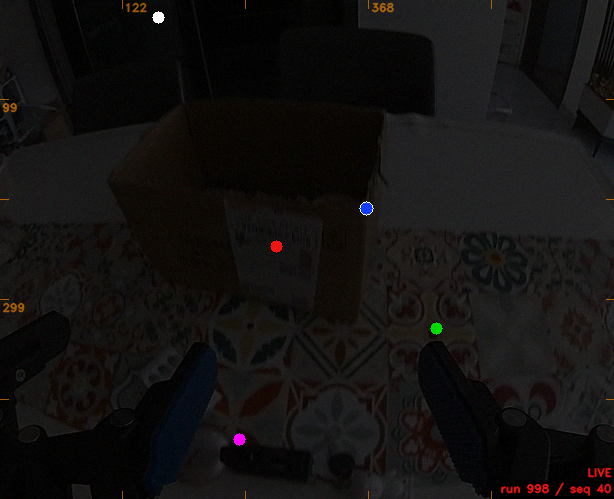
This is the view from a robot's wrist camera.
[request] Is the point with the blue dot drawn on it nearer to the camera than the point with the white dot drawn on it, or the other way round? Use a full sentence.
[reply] Between the point with the white dot drawn on it and the point with the blue dot drawn on it, the one that comes first in depth is the point with the blue dot drawn on it.
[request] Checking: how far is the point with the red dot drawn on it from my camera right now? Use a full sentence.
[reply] The point with the red dot drawn on it has a depth from the camera of 0.278 m.
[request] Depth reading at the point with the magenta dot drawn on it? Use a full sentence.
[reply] The point with the magenta dot drawn on it sits 0.275 m from the camera.
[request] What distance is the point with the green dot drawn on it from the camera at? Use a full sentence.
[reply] The depth at the point with the green dot drawn on it is 0.332 m.
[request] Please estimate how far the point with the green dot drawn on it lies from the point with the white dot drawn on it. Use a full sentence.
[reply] distance from the point with the green dot drawn on it to the point with the white dot drawn on it is roughly 1.742 m
